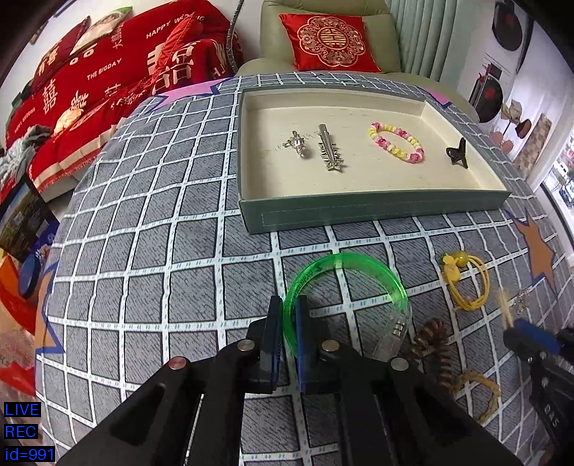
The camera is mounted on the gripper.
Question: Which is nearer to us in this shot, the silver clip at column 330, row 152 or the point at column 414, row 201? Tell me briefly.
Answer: Should be the point at column 414, row 201.

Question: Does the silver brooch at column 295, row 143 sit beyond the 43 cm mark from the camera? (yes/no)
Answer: no

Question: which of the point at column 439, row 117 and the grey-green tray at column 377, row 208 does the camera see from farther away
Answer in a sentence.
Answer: The farther one is the point at column 439, row 117.

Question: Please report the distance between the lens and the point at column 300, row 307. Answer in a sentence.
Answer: I'd estimate 10.2 cm.

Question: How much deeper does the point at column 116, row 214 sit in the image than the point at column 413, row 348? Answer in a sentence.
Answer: It's 5.9 cm farther away.

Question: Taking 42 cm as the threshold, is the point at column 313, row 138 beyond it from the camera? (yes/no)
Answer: no

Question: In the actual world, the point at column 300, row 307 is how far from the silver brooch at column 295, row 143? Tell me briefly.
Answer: Best guess: 15.2 cm.

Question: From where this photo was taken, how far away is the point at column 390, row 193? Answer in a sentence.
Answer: That's 13.2 cm.

